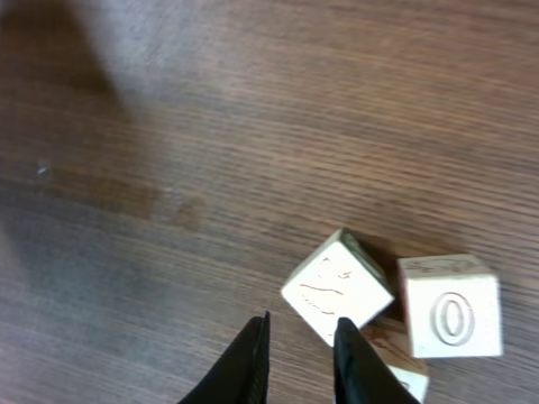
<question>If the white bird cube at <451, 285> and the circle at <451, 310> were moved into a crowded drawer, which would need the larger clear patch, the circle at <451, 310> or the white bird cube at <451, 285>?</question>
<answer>the white bird cube</answer>
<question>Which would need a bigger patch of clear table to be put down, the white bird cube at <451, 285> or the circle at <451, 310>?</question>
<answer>the white bird cube</answer>
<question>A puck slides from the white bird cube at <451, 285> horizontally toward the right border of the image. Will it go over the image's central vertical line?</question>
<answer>no</answer>
